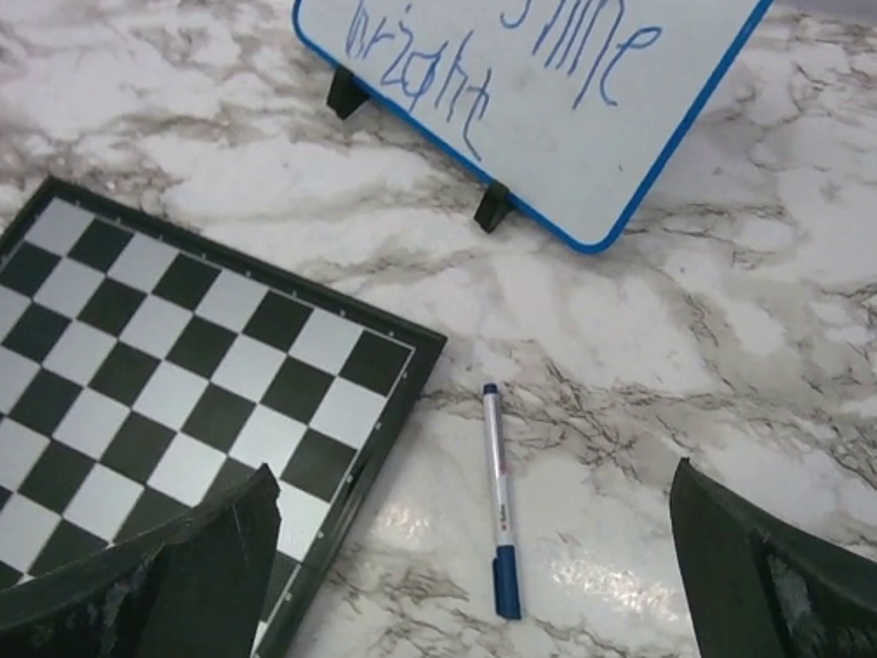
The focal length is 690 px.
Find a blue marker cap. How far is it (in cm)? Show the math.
Location: (507, 594)
Endpoints: (502, 547), (509, 618)
Apparent size = √((509 - 502)² + (618 - 547)²) = 71 px
Real size ≈ 3.9 cm
Distance = focal length · real size / apparent size = 690 · 3.9 / 71 = 37.9 cm
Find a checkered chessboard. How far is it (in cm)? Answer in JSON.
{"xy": [124, 371], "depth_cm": 42.6}
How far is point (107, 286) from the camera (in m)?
0.447
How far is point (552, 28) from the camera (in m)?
0.412
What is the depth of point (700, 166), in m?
0.486
